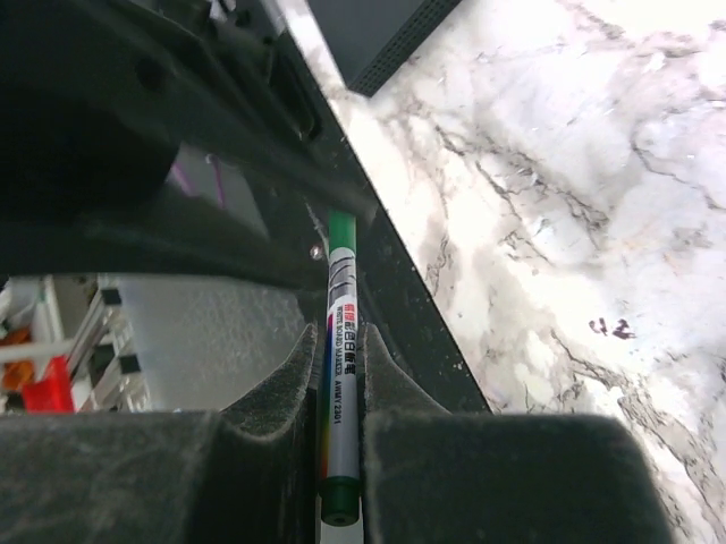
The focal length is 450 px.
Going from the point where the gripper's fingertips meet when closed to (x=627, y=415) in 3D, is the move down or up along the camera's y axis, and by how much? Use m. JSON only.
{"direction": "down", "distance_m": 0.053}

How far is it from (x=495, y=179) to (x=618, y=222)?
0.243 feet

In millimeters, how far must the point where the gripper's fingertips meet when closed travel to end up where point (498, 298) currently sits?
150

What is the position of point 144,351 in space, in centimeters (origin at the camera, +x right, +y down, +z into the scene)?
(-32.5, 11.2, 64.6)

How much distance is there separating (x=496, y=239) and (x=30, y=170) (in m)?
0.231

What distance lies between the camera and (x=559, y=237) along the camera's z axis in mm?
246

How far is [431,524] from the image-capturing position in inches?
1.17

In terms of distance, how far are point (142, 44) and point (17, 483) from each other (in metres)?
0.099

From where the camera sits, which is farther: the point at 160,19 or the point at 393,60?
the point at 393,60

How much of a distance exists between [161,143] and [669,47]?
22.9cm

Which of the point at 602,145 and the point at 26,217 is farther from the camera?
the point at 602,145

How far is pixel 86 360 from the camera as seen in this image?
31.73 inches

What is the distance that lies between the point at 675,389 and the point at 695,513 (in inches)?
2.32

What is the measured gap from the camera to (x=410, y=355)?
320 millimetres

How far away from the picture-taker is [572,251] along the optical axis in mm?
242

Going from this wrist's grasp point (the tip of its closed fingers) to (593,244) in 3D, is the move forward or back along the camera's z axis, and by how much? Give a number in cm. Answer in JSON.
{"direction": "forward", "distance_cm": 8.5}

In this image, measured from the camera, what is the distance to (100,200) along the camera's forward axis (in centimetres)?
11.6

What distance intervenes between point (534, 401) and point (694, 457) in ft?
0.254

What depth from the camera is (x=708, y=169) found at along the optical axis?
20.0 centimetres

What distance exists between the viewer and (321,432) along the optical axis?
100 millimetres

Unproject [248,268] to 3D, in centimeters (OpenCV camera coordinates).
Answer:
(-3.8, -0.2, 14.6)

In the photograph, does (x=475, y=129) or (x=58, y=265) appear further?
(x=475, y=129)

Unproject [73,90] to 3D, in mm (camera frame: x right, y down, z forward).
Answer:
(-64, -40, 96)

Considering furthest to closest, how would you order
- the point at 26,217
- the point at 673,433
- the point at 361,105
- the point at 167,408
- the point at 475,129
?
the point at 167,408 → the point at 361,105 → the point at 475,129 → the point at 673,433 → the point at 26,217

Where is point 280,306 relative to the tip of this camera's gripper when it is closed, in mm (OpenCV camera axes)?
(-75, 10, 268)

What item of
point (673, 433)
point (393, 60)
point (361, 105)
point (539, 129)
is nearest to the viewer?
point (673, 433)

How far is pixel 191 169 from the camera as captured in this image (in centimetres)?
52.2
